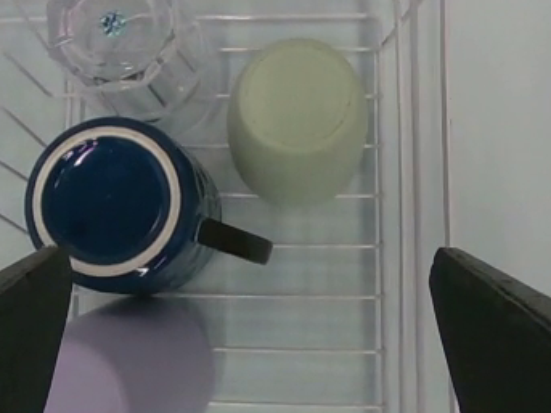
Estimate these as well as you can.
The TCP must translate sideways to align with the dish rack at [424, 126], by 10.6 cm right.
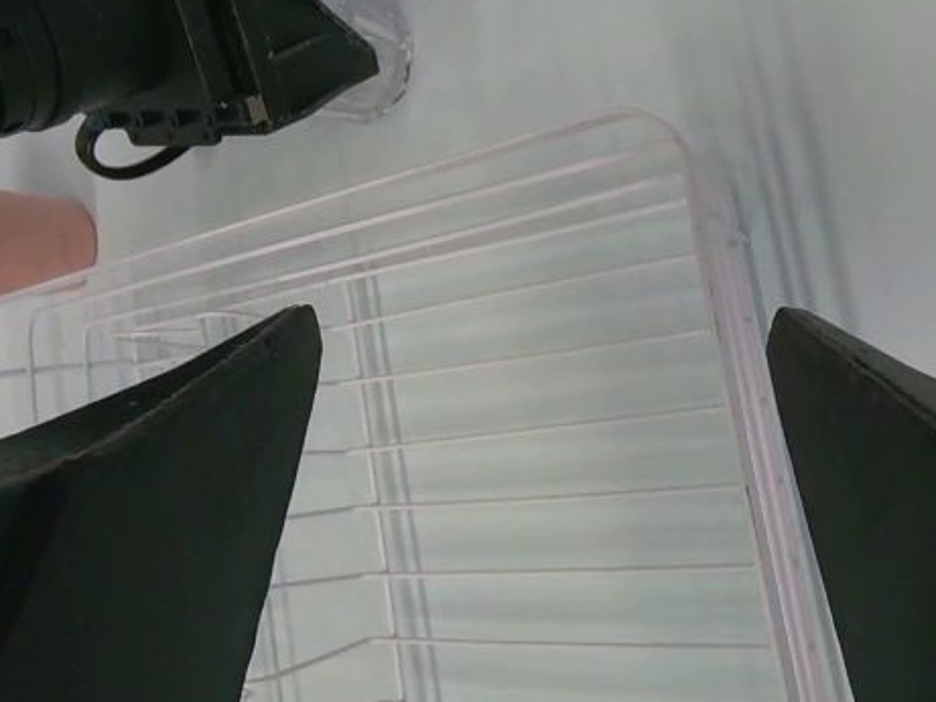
The TCP must translate sideways to align with the dish rack at [703, 201], by 6.5 cm right.
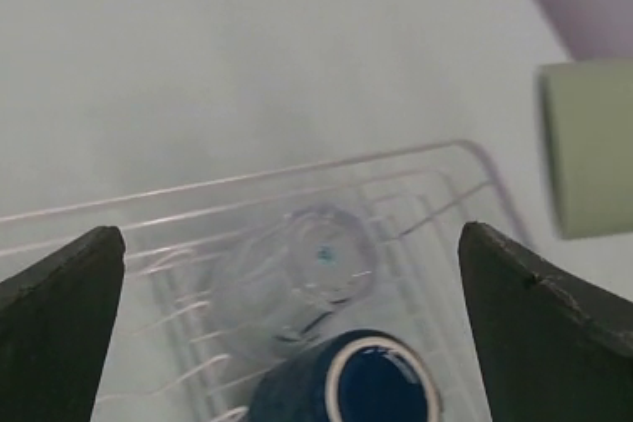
The TCP must translate sideways to align with the dark blue handled mug at [345, 417], by 2.7 cm right.
